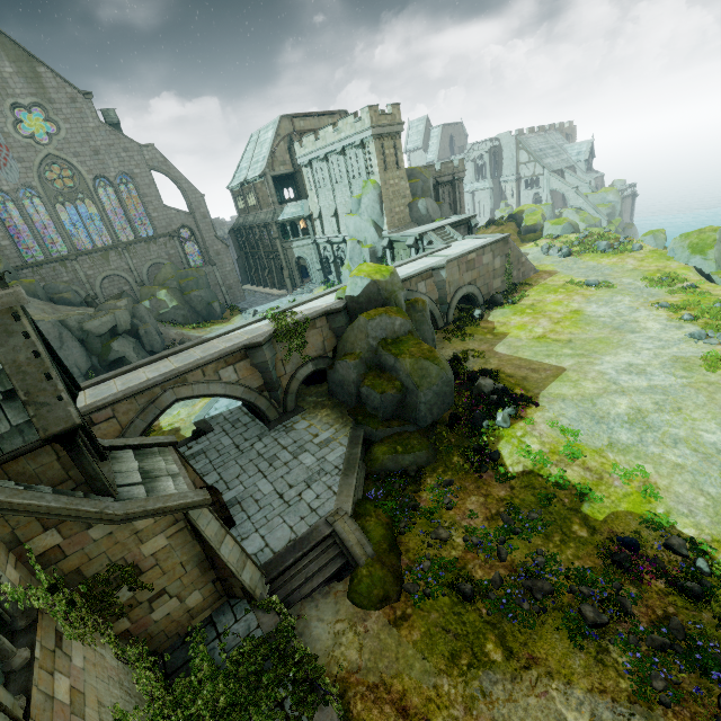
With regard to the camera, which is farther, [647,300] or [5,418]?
[647,300]

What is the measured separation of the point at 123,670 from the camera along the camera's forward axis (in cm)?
894

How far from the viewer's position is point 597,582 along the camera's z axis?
35.4 feet

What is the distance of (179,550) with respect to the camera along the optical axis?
1009 centimetres

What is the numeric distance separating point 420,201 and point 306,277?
21.9 metres

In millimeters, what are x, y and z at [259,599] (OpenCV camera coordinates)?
(-3164, 7512, 11312)

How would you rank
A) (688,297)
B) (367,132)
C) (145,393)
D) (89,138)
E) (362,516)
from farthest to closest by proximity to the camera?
(89,138) → (367,132) → (688,297) → (145,393) → (362,516)

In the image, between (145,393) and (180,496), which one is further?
(145,393)

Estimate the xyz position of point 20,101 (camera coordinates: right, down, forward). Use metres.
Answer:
(-32.21, -24.52, 34.19)

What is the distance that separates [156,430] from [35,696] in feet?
65.6

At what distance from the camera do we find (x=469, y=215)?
36.0 meters

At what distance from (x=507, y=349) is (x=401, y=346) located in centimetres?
822

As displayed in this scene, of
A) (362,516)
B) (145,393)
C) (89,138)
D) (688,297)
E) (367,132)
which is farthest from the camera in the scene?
(89,138)

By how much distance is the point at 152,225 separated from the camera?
42.8 metres

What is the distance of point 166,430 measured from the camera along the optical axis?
24078mm

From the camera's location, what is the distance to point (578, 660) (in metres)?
9.32

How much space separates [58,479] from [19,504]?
4.35 feet

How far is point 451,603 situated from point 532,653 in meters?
2.37

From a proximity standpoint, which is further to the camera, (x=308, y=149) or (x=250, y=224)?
(x=250, y=224)

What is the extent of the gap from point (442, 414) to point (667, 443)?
8.86 metres

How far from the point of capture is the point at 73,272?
3916 centimetres

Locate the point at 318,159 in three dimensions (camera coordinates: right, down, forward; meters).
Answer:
(-4.69, -22.33, 40.03)

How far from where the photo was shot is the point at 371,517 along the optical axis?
1431cm
